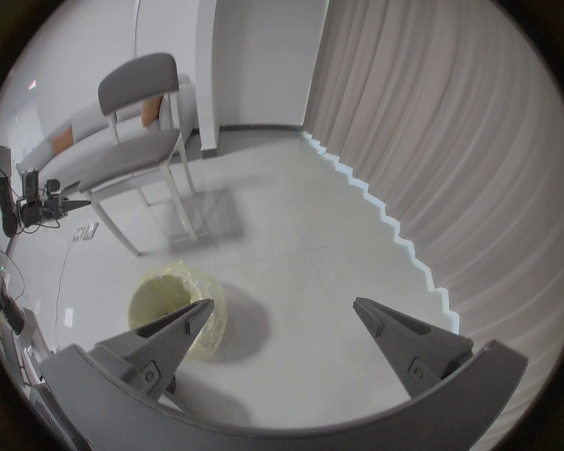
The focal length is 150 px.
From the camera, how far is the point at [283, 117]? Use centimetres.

Roughly 173 centimetres

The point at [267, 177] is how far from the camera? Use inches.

Roughly 43 inches

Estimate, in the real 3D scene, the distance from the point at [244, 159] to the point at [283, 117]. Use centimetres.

Roughly 102 centimetres

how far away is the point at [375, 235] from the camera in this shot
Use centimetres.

Roughly 86 centimetres

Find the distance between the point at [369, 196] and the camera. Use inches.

Roughly 43 inches

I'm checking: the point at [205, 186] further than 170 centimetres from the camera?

No

